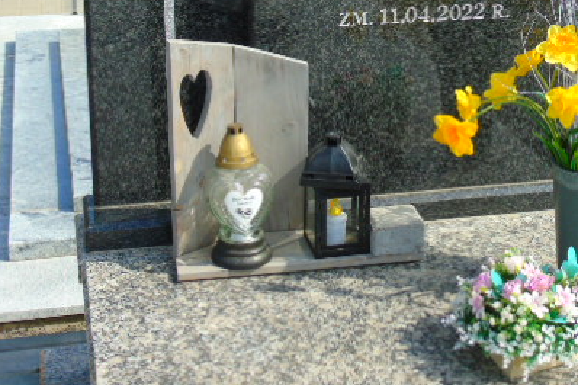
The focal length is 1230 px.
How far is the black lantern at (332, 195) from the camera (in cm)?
231.6
